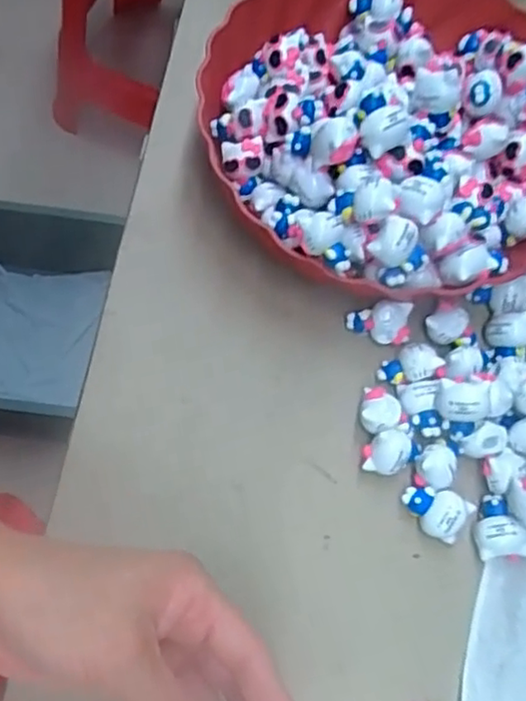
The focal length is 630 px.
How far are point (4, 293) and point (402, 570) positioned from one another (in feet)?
3.192

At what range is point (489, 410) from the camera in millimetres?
360

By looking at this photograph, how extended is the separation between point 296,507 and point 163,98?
0.288 meters

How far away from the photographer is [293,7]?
1.538 ft

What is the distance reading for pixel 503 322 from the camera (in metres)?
0.409

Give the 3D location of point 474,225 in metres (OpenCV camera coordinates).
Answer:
(0.117, -0.067, 0.406)

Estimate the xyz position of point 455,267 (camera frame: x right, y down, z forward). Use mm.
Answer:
(103, -42, 386)

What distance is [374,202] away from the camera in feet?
1.154

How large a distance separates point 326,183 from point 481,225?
0.095 m

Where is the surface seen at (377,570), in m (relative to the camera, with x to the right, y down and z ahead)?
(0.061, 0.122, 0.346)

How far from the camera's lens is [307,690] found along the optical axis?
31.6cm

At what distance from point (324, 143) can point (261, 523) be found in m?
0.207

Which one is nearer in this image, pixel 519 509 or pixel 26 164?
pixel 519 509

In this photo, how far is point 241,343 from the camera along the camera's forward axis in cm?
38.9

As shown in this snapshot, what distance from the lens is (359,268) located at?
389 millimetres

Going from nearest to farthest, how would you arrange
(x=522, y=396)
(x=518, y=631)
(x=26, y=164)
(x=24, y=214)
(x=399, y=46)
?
1. (x=518, y=631)
2. (x=522, y=396)
3. (x=399, y=46)
4. (x=24, y=214)
5. (x=26, y=164)

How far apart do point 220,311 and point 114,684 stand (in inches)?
9.65

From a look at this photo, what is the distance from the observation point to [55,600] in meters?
0.198

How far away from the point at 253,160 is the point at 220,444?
176 millimetres

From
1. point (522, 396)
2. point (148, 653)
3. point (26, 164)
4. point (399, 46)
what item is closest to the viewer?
point (148, 653)

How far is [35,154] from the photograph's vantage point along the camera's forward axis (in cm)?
142.5

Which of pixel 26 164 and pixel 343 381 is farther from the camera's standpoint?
pixel 26 164

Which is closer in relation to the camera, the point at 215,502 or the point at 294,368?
the point at 215,502
